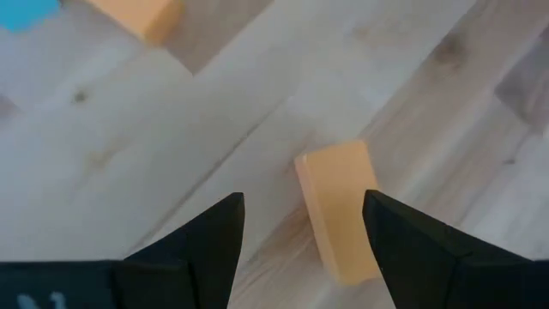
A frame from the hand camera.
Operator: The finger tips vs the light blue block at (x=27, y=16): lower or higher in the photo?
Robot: lower
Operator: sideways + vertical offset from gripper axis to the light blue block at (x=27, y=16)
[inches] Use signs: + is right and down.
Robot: [-5.5, -2.9]
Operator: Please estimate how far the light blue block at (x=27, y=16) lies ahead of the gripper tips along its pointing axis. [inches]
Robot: 2.4
